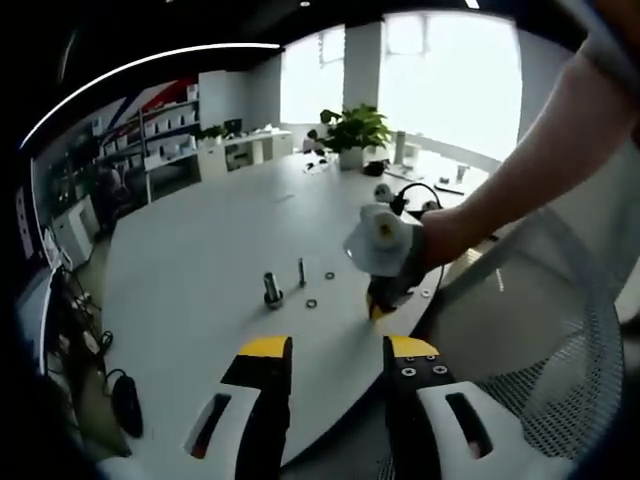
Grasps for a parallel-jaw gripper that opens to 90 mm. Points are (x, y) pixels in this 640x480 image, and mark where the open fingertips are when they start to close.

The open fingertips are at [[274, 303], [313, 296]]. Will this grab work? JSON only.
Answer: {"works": false, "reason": "misses"}

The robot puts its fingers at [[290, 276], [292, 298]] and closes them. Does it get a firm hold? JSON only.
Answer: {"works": false, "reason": "misses"}

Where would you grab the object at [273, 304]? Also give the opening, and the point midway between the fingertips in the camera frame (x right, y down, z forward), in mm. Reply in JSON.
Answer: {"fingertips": [[257, 290], [287, 288]], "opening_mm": 51, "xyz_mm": [-103, 73, 334]}

